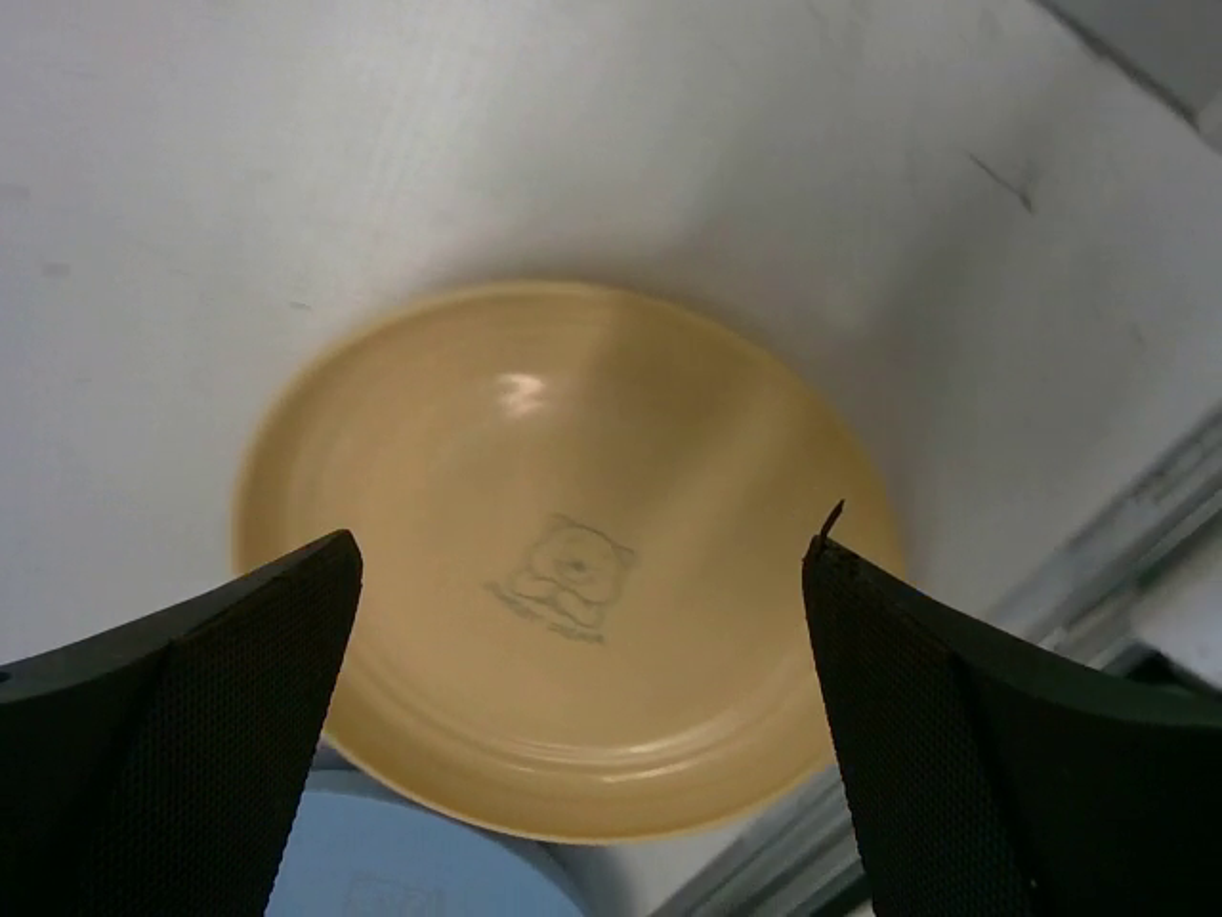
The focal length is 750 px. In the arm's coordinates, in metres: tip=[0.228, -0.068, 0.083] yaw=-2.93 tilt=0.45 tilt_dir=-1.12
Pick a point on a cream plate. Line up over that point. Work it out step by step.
Cream plate: at (583, 486)
Going straight down, the gripper lands at: (619, 413)
Gap right in the image ≈ -0.011 m
Gap up in the image ≈ -0.024 m
Image right, in the arm's axes = (cos(yaw), sin(yaw)) = (cos(-2.93), sin(-2.93)) = (-0.978, -0.210)
Image up, in the arm's axes = (-sin(yaw), cos(yaw)) = (0.210, -0.978)
Move = gap right × image right + gap up × image up = -0.011 × (-0.978, -0.210) + (-0.024) × (0.210, -0.978) = (0.006, 0.026) m
New position = tip + move = (0.228, -0.068) + (0.006, 0.026) = (0.234, -0.042) m
Distance to move = √(0.006² + 0.026²) = 0.027 m
Lined up to begin with (within 0.02 m)? 0.027 ≥ 0.02, so no
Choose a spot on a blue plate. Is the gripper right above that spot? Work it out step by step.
Blue plate: at (367, 854)
Going straight down, the gripper lands at: (619, 413)
Gap right in the image ≈ -0.105 m
Gap up in the image ≈ -0.205 m
Image right, in the arm's axes = (cos(yaw), sin(yaw)) = (cos(-2.93), sin(-2.93)) = (-0.978, -0.210)
Image up, in the arm's axes = (-sin(yaw), cos(yaw)) = (0.210, -0.978)
Move = gap right × image right + gap up × image up = -0.105 × (-0.978, -0.210) + (-0.205) × (0.210, -0.978) = (0.060, 0.223) m
New position = tip + move = (0.228, -0.068) + (0.060, 0.223) = (0.288, 0.155) m
Distance to move = √(0.060² + 0.223²) = 0.231 m
Lined up (within 0.02 m)? 0.231 ≥ 0.02, so no
